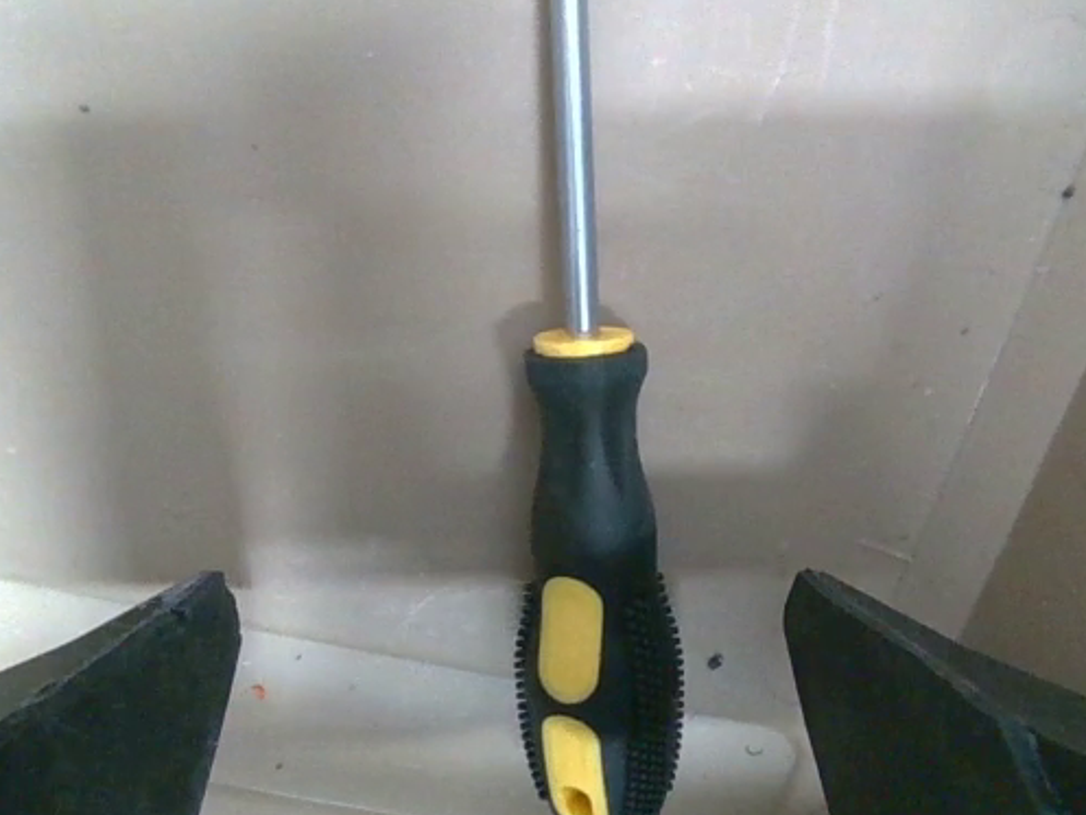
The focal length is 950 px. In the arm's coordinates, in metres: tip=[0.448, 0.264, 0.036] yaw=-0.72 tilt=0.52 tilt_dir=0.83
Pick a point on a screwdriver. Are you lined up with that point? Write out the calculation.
Screwdriver: pixel (595, 641)
Going straight down, the gripper lands at: (515, 588)
Offset right in the image ≈ 0.013 m
Offset up in the image ≈ -0.002 m
Image right, in the arm's axes = (cos(yaw), sin(yaw)) = (cos(-0.72), sin(-0.72)) = (0.752, -0.659)
Image up, in the arm's axes = (-sin(yaw), cos(yaw)) = (0.659, 0.752)
Move = offset right × image right + offset up × image up = 0.013 × (0.752, -0.659) + (-0.002) × (0.659, 0.752) = (0.008, -0.010) m
Target = tip + move = (0.448, 0.264) + (0.008, -0.010) = (0.456, 0.254) m
Distance to move = √(0.008² + (-0.010)²) = 0.013 m
Lined up (within 0.02 m)? 0.013 < 0.02, so yes
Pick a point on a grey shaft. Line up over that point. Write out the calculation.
Grey shaft: pixel (558, 40)
Going straight down, the gripper lands at: (515, 588)
Offset right in the image ≈ 0.007 m
Offset up in the image ≈ 0.080 m
Image right, in the arm's axes = (cos(yaw), sin(yaw)) = (cos(-0.72), sin(-0.72)) = (0.752, -0.659)
Image up, in the arm's axes = (-sin(yaw), cos(yaw)) = (0.659, 0.752)
Move = offset right × image right + offset up × image up = 0.007 × (0.752, -0.659) + 0.080 × (0.659, 0.752) = (0.058, 0.056) m
Target = tip + move = (0.448, 0.264) + (0.058, 0.056) = (0.506, 0.320) m
Distance to move = √(0.058² + 0.056²) = 0.081 m
Lined up already (within 0.02 m)? 0.081 ≥ 0.02, so no
